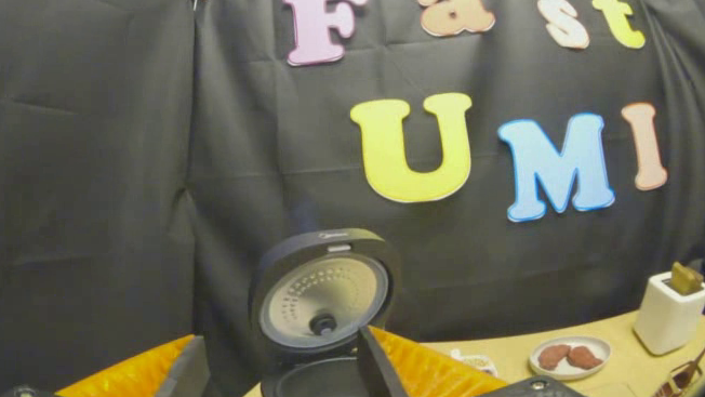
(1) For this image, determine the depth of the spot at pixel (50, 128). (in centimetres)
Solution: It's 57.1 cm away.
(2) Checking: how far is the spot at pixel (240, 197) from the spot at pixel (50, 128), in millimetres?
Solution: Straight line: 609 mm.
